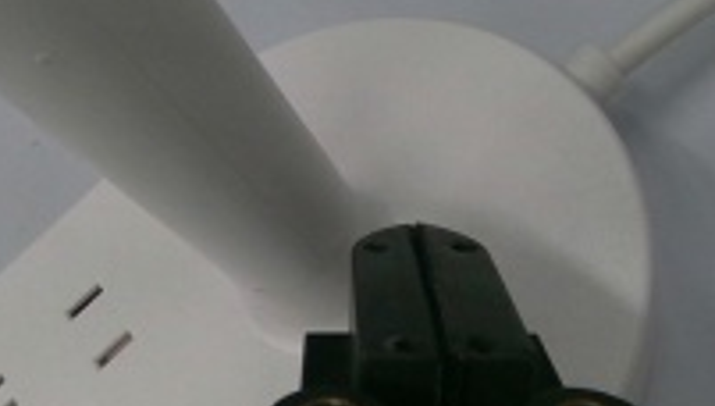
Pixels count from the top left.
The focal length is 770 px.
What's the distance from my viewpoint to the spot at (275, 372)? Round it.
Roughly 12 centimeters from the viewpoint.
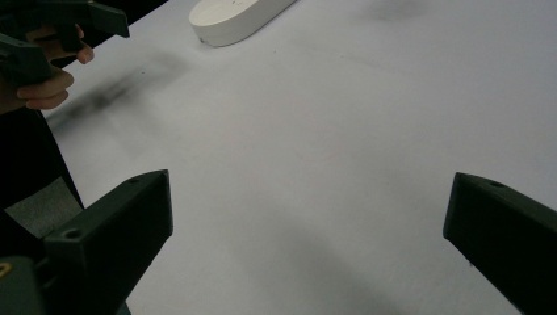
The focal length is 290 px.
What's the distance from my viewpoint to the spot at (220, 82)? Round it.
Roughly 31 centimeters from the viewpoint.
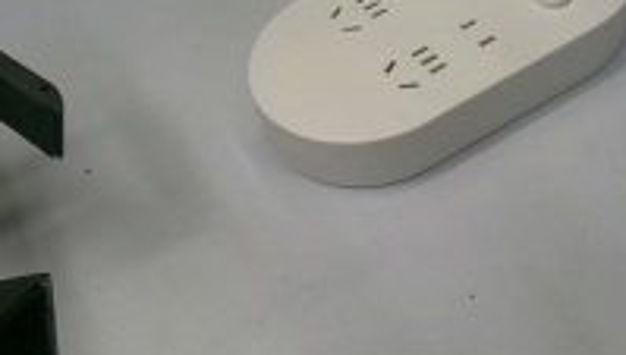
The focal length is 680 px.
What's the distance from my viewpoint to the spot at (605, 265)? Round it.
Roughly 24 centimeters from the viewpoint.
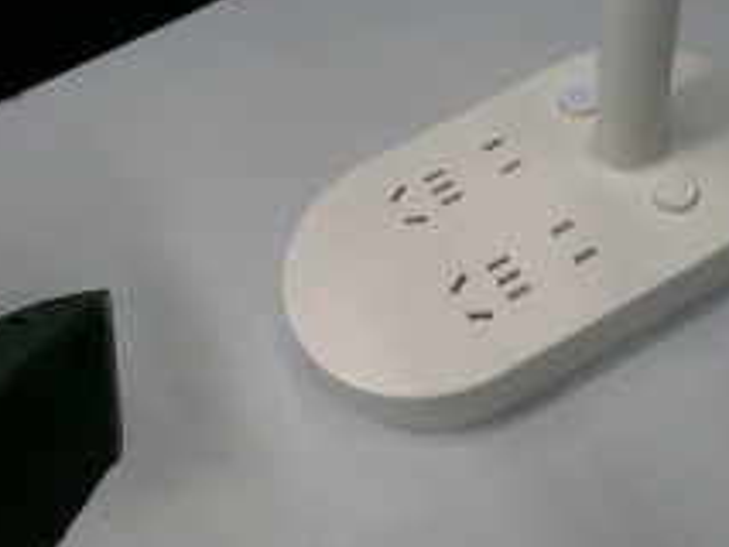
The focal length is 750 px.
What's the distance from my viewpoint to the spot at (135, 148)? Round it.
Roughly 35 centimeters from the viewpoint.
